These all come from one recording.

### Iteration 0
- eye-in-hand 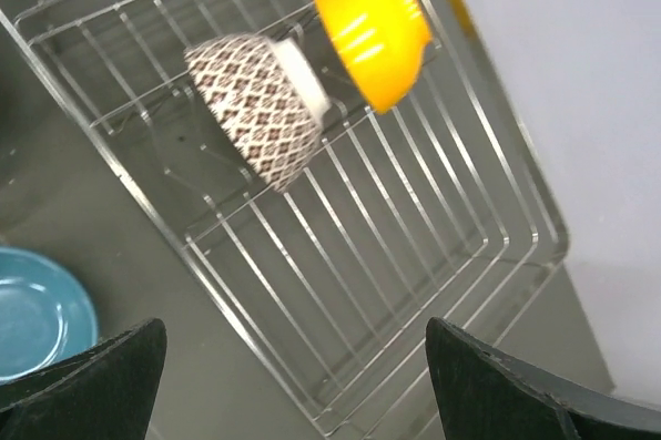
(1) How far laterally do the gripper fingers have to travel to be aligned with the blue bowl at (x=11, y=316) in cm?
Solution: 20.1 centimetres left.

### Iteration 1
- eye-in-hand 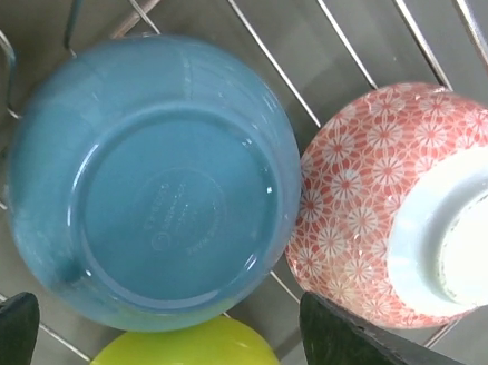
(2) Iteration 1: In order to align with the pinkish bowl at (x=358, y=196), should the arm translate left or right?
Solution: Right.
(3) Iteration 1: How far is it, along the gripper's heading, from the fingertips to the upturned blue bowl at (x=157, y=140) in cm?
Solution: 2.9 centimetres.
